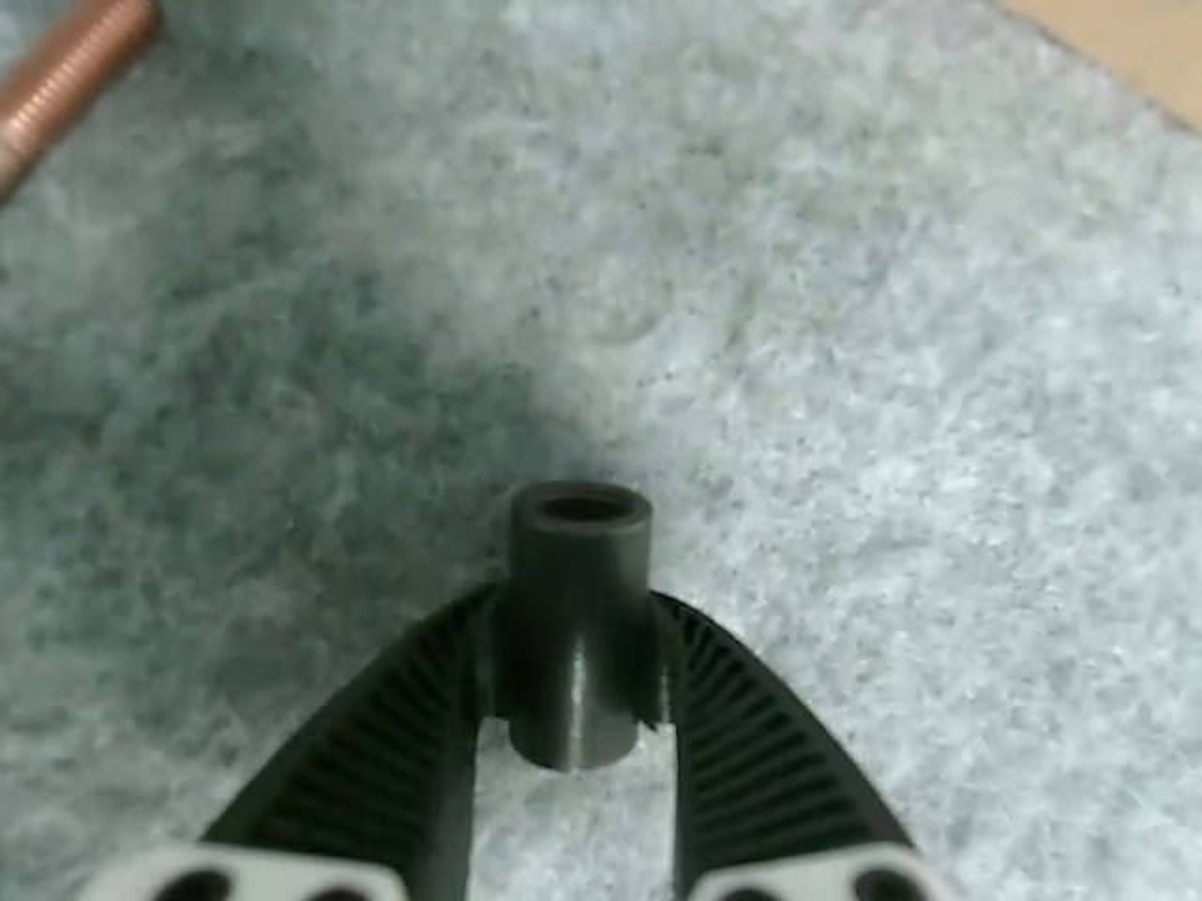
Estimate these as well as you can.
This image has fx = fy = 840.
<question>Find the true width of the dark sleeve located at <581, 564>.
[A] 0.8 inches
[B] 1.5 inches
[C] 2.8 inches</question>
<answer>A</answer>
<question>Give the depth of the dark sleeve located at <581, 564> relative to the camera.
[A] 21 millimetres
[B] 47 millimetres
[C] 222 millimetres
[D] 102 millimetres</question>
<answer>D</answer>
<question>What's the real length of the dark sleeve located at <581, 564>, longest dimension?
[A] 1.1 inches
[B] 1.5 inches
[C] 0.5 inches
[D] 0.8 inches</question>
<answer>B</answer>
